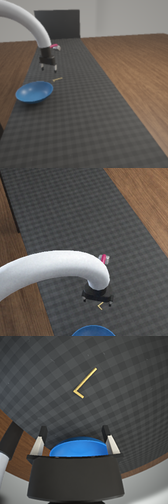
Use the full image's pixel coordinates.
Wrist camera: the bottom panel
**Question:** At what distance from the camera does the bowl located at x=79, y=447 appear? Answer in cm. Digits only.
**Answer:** 29.5

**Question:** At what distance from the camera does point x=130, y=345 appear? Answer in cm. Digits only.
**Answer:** 12.4

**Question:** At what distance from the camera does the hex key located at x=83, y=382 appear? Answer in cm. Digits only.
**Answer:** 16.6

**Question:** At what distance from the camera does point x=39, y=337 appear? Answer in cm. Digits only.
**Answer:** 10.6

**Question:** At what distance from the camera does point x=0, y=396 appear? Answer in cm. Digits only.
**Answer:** 16.2

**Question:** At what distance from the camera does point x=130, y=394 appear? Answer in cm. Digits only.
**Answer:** 19.2

